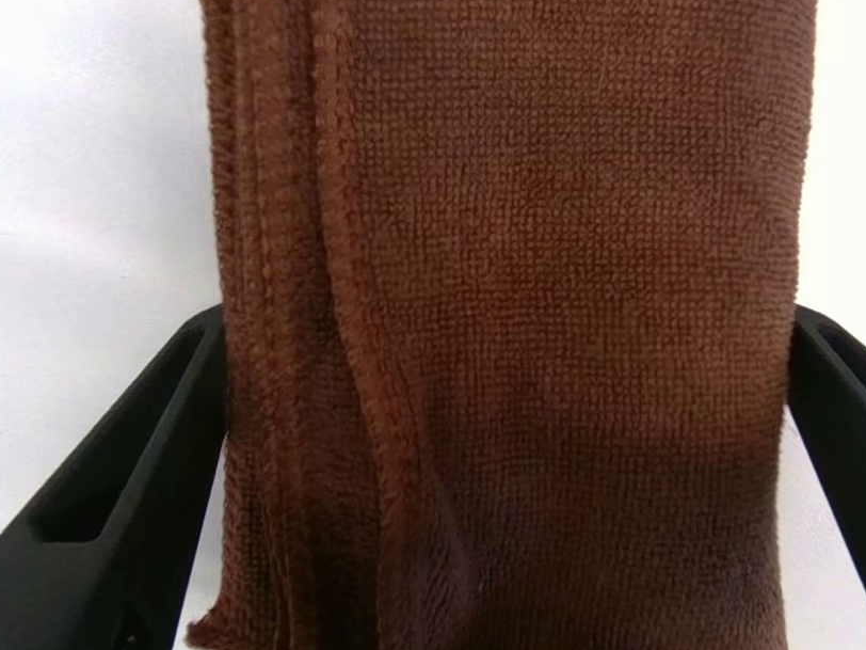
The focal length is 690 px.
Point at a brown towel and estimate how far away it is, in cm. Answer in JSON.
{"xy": [511, 129], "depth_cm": 9.3}
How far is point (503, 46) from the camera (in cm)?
9.0
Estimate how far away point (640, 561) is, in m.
0.102
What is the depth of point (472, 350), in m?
0.097
